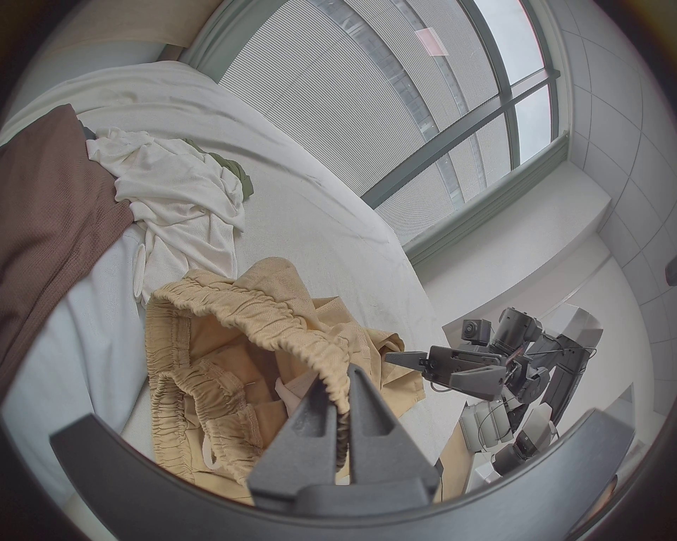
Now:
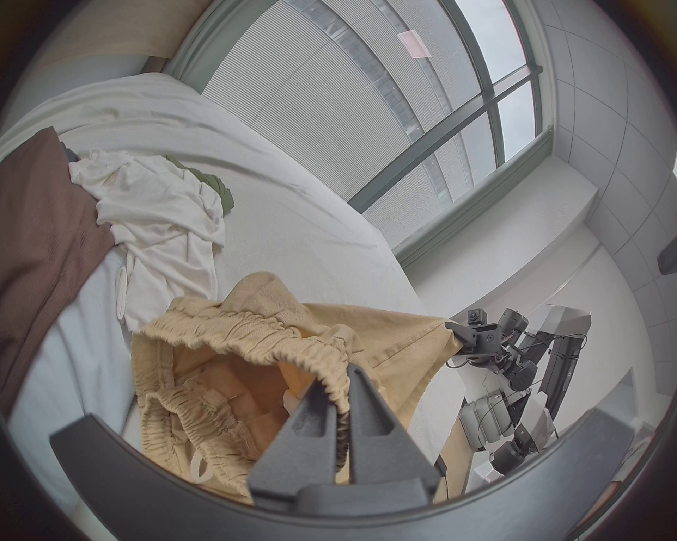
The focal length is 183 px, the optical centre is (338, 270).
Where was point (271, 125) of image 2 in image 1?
[286, 117]
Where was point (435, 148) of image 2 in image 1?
[450, 148]
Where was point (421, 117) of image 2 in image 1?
[436, 115]
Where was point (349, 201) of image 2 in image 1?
[362, 196]
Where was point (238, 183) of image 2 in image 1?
[256, 171]
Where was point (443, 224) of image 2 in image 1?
[454, 224]
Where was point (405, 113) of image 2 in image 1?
[420, 111]
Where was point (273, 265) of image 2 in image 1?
[291, 253]
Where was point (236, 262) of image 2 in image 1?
[255, 248]
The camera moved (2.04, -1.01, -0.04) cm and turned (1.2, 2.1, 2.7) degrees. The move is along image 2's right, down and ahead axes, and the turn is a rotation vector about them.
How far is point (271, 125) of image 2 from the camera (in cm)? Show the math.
Same point in image 1: (286, 117)
Lens distortion: too large to triangulate
Depth by eye: about 86.9 cm
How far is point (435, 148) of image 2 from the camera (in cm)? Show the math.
Same point in image 1: (450, 148)
Lens distortion: too large to triangulate
Depth by eye: about 114.7 cm
